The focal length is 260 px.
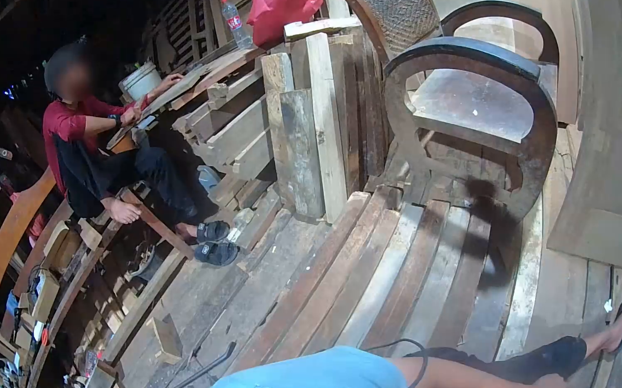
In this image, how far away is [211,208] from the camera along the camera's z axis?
1.327 m

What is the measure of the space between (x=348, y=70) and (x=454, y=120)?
0.410 meters

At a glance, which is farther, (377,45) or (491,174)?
(491,174)

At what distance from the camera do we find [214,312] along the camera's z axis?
95.4 centimetres

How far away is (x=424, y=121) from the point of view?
0.730m

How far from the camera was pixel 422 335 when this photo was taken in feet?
1.750

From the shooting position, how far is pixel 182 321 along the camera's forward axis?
974mm

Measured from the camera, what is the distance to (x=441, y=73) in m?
0.797

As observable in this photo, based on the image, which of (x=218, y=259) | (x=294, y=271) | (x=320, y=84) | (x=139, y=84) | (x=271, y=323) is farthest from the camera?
(x=139, y=84)

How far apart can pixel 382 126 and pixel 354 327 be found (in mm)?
792

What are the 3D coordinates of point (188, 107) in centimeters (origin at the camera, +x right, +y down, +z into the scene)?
(-64.9, -44.4, 118.0)

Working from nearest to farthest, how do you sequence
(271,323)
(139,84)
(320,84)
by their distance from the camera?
(271,323)
(320,84)
(139,84)

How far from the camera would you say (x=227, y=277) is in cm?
105.3

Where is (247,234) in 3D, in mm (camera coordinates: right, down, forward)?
(-292, 190, 1153)

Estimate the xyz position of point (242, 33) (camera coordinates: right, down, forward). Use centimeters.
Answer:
(-37.7, -87.0, 115.7)

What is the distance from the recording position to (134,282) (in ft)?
3.879

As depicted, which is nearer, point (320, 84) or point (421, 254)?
point (421, 254)

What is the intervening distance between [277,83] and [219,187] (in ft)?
1.874

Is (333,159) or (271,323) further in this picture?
(333,159)

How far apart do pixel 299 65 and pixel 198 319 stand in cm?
116.0

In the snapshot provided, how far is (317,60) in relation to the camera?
82.4 cm

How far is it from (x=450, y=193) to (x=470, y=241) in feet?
0.990

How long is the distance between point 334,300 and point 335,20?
3.351ft
